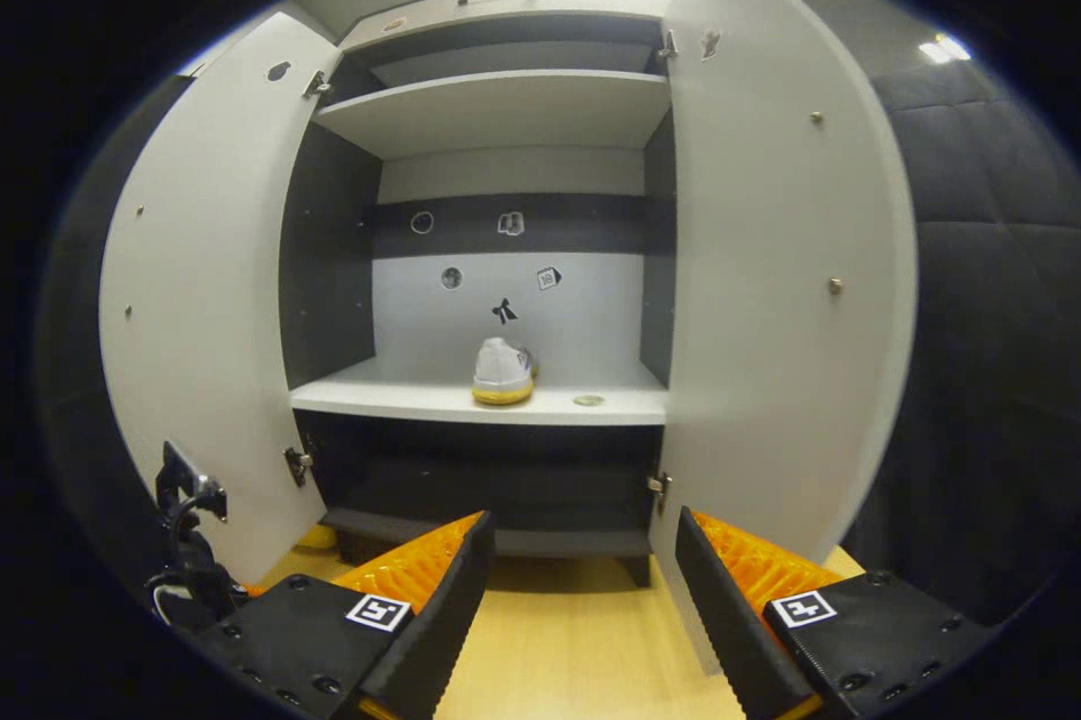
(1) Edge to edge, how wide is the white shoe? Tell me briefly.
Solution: Around 5.8 centimeters, I'd say.
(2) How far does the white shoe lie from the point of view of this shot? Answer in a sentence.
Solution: I'd estimate 35.4 centimeters.
